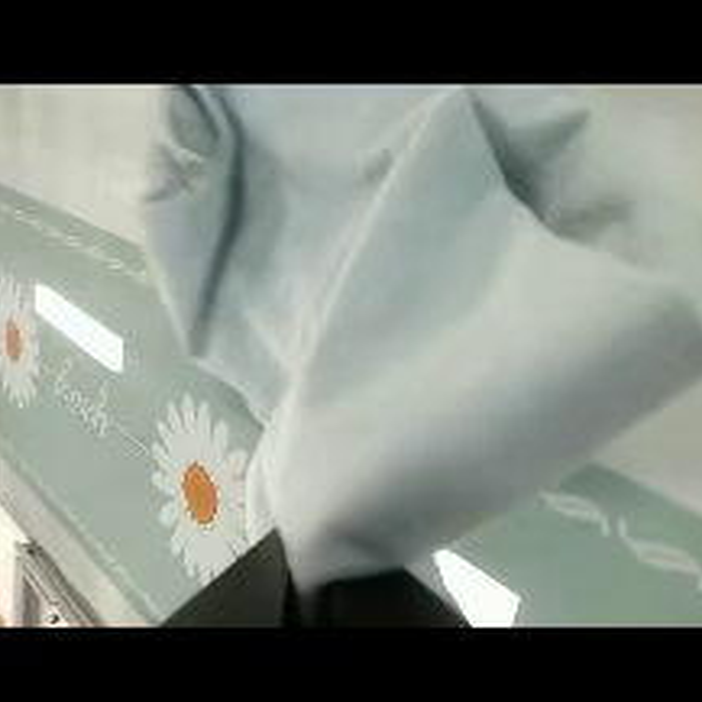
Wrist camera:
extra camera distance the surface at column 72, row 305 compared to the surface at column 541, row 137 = 31.8 cm
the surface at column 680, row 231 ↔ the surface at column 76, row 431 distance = 51.2 cm
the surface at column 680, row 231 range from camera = 22.7 cm
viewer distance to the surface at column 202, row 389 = 44.3 cm
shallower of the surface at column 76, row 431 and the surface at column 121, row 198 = the surface at column 121, row 198
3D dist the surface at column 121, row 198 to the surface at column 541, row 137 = 31.6 cm
